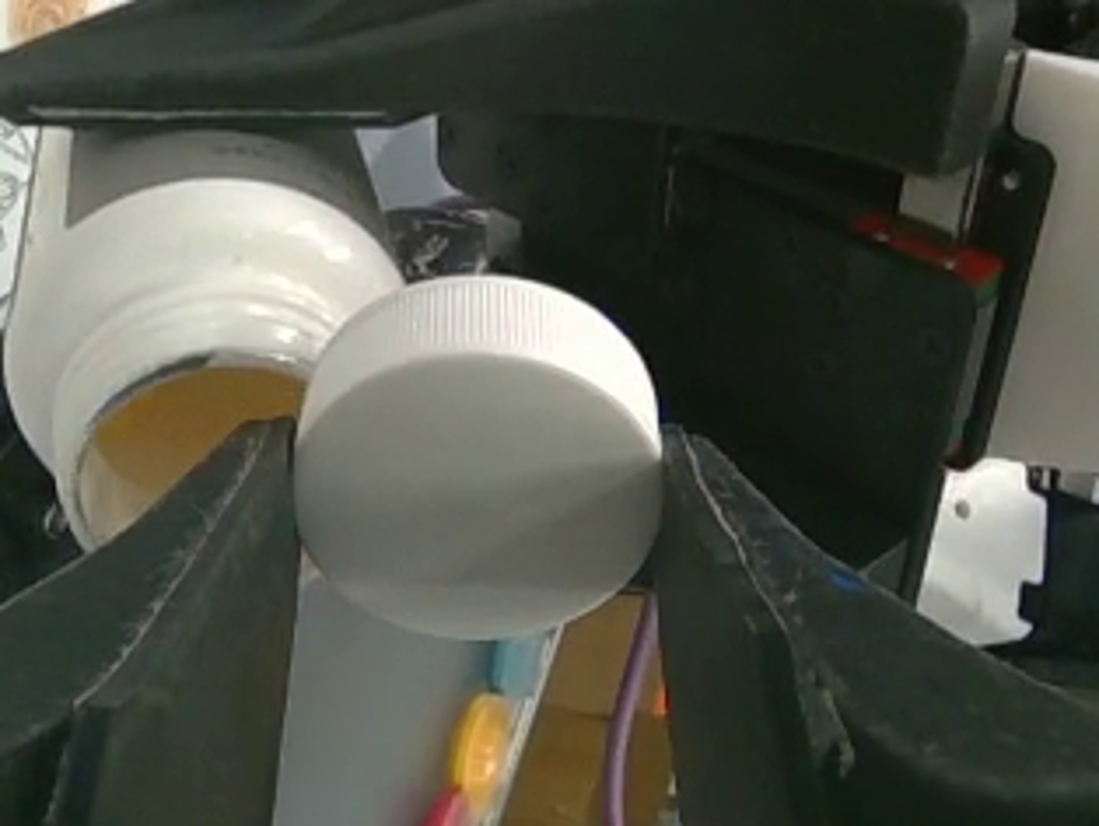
Check whether the white round cap near (474, 453) measures more than 2 cm from side to side.
yes

Calculate the distance from the pill bottle near (194, 260) to the white round cap near (474, 453). I need it in cm. Round it.
4 cm

